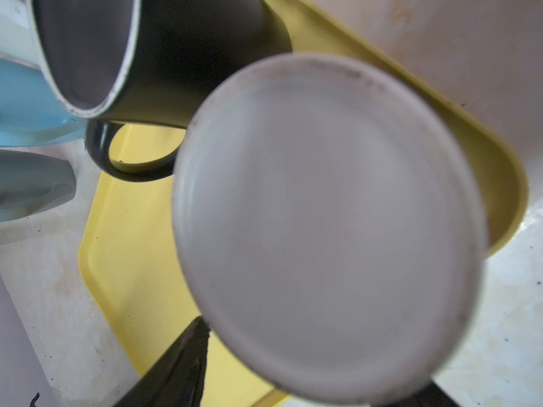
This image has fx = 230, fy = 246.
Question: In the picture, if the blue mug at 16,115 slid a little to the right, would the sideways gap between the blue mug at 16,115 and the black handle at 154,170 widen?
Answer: no

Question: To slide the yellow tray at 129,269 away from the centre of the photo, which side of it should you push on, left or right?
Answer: right

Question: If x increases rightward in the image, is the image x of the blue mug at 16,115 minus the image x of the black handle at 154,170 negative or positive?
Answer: negative

